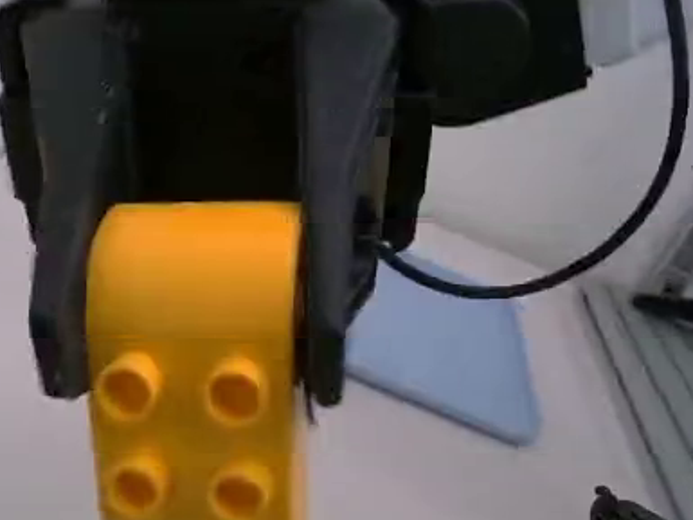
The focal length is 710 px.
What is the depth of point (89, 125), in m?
0.122
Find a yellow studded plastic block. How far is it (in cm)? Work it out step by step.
Pixel: (197, 425)
Edge pixels: (92, 386), (291, 381)
Span in pixels = sqrt((291 - 92)^2 + (386 - 381)^2) = 199 px
Real span: about 2.8 cm
Depth = focal length * real span / span in pixels = 710 * 2.8 / 199 = 10.0 cm
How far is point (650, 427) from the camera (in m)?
0.628
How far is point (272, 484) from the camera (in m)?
0.101
